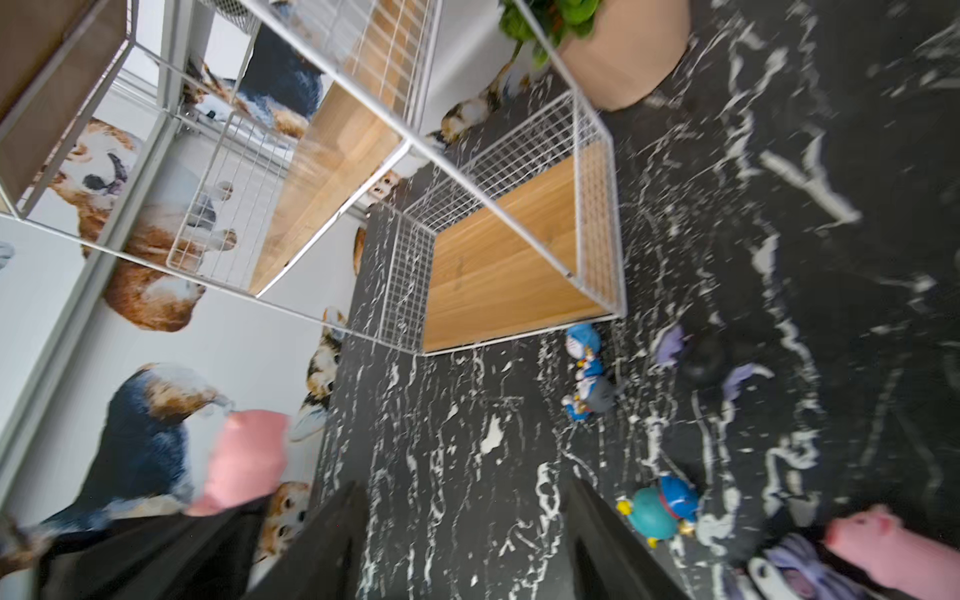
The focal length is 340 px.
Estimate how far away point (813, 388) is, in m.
0.21
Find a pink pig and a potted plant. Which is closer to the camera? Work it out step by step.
Pink pig: pixel (248, 461), depth ≈ 13.9 cm
Potted plant: pixel (618, 40), depth ≈ 29.3 cm
Comparison: 13.9 < 29.3
Closer to the camera: pink pig
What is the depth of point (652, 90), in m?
0.35
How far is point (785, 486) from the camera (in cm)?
20.6
